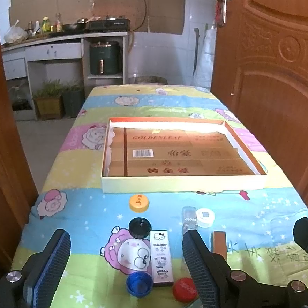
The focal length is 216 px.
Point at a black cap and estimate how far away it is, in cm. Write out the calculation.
Position in the image: (140, 228)
Edges: (129, 228), (151, 228)
Apparent span = 151 − 129 = 22 px
Actual span ≈ 3.1 cm
Distance = focal length × actual span ÷ apparent span = 216 × 3.1 ÷ 22 = 30.4 cm
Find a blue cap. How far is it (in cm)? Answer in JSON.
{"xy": [140, 284], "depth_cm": 22.3}
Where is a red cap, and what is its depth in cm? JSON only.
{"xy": [184, 289], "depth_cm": 21.2}
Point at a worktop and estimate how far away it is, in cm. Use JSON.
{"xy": [75, 182], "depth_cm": 37.3}
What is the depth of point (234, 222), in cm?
29.9
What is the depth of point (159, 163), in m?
0.407
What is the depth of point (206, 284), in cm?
7.8
